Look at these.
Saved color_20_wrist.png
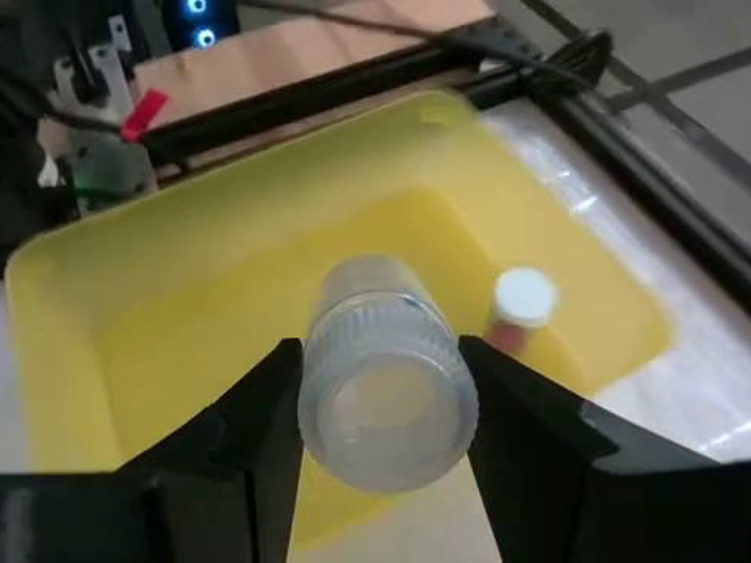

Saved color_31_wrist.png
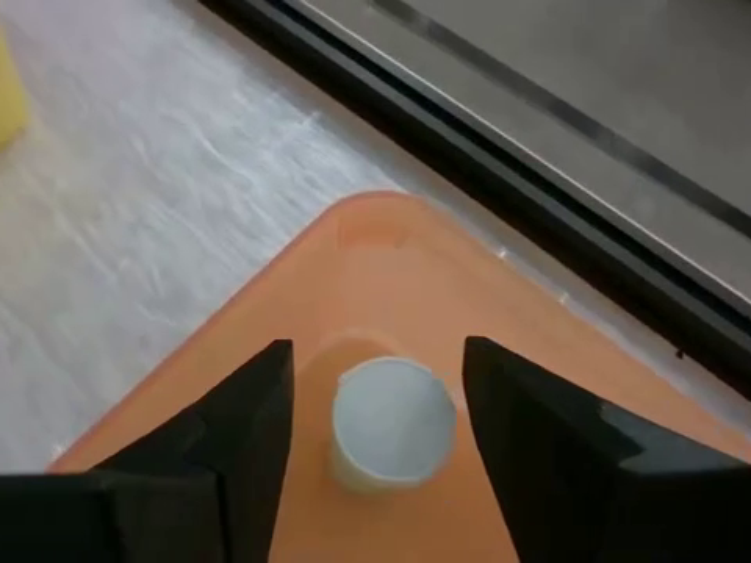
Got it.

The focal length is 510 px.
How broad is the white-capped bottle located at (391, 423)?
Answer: 2.7 cm.
